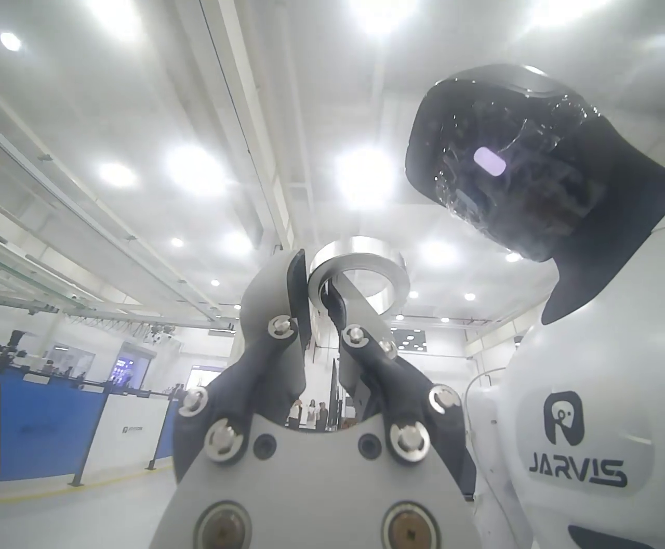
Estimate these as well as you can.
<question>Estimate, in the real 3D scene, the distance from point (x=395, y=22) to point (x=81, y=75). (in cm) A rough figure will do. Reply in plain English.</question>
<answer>From point (x=395, y=22) to point (x=81, y=75) it is 354 cm.</answer>
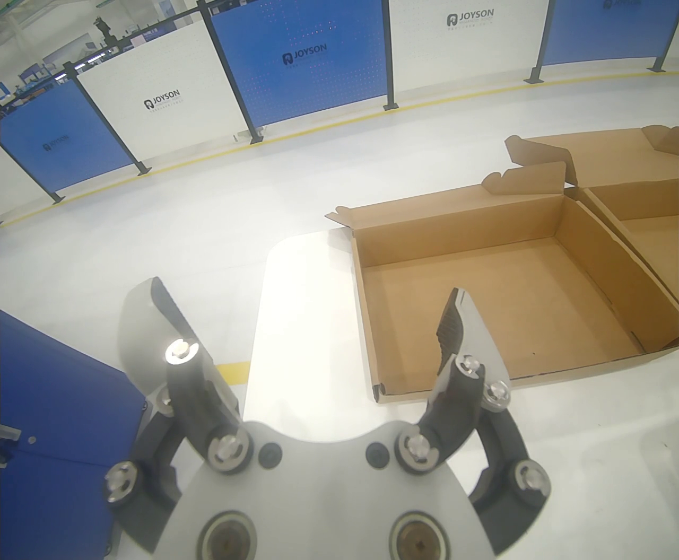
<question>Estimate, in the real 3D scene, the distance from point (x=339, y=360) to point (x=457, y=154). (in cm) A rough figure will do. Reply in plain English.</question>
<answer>From point (x=339, y=360) to point (x=457, y=154) it is 212 cm.</answer>
